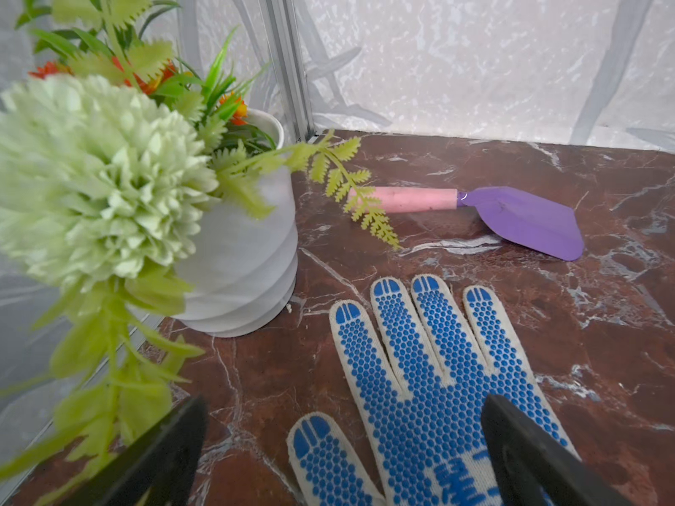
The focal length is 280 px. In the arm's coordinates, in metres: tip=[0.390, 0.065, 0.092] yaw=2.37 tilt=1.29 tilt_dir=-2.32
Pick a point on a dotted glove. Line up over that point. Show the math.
Dotted glove: pixel (419, 388)
Spot straight below the gripper: (357, 472)
Error right in the picture ≈ 0.039 m
Error up in the picture ≈ 0.037 m
Picture right, in the arm's axes = (cos(yaw), sin(yaw)) = (cos(2.37), sin(2.37)) = (-0.717, 0.697)
Picture up, in the arm's axes = (-sin(yaw), cos(yaw)) = (-0.697, -0.717)
Move = error right × picture right + error up × picture up = 0.039 × (-0.717, 0.697) + 0.037 × (-0.697, -0.717) = (-0.054, 0.001) m
New position = tip + move = (0.390, 0.065) + (-0.054, 0.001) = (0.336, 0.066) m
Length of the move = √((-0.054)² + 0.001²) = 0.054 m
Already lined up (within 0.02 m)? 0.054 ≥ 0.02, so no
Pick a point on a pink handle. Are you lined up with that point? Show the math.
Pink handle: pixel (400, 199)
Spot straight below the gripper: (357, 472)
Error right in the picture ≈ 0.051 m
Error up in the picture ≈ 0.189 m
Picture right, in the arm's axes = (cos(yaw), sin(yaw)) = (cos(2.37), sin(2.37)) = (-0.717, 0.697)
Picture up, in the arm's axes = (-sin(yaw), cos(yaw)) = (-0.697, -0.717)
Move = error right × picture right + error up × picture up = 0.051 × (-0.717, 0.697) + 0.189 × (-0.697, -0.717) = (-0.168, -0.100) m
New position = tip + move = (0.390, 0.065) + (-0.168, -0.100) = (0.222, -0.035) m
Length of the move = √((-0.168)² + (-0.100)²) = 0.196 m
Lined up (within 0.02 m)? 0.196 ≥ 0.02, so no
